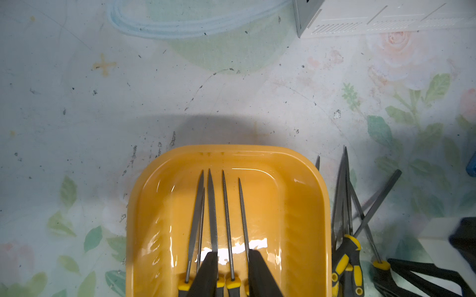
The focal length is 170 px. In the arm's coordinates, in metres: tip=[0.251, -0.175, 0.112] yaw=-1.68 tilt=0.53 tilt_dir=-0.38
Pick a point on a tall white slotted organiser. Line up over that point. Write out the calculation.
Tall white slotted organiser: at (324, 17)
Going straight down, the gripper lands at: (219, 208)
Offset right in the image ≈ 0.115 m
Offset up in the image ≈ 0.204 m
Image right, in the arm's axes = (cos(yaw), sin(yaw)) = (cos(-1.68), sin(-1.68)) = (-0.109, -0.994)
Image up, in the arm's axes = (-sin(yaw), cos(yaw)) = (0.994, -0.109)
Move = offset right · image right + offset up · image up = 0.115 · (-0.109, -0.994) + 0.204 · (0.994, -0.109) = (0.190, -0.137) m
New position = tip + move = (0.251, -0.175) + (0.190, -0.137) = (0.441, -0.312) m
Distance to move = √(0.190² + (-0.137)²) = 0.234 m
Already lined up (within 0.02 m)? 0.234 ≥ 0.02, so no
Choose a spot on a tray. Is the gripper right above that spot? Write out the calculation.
Tray: at (285, 190)
Going straight down, the gripper lands at: (219, 208)
Offset right in the image ≈ 0.079 m
Offset up in the image ≈ 0.020 m
Image right, in the arm's axes = (cos(yaw), sin(yaw)) = (cos(-1.68), sin(-1.68)) = (-0.109, -0.994)
Image up, in the arm's axes = (-sin(yaw), cos(yaw)) = (0.994, -0.109)
Move = offset right · image right + offset up · image up = 0.079 · (-0.109, -0.994) + 0.020 · (0.994, -0.109) = (0.011, -0.081) m
New position = tip + move = (0.251, -0.175) + (0.011, -0.081) = (0.262, -0.256) m
Distance to move = √(0.011² + (-0.081)²) = 0.082 m
Lined up (within 0.02 m)? 0.082 ≥ 0.02, so no
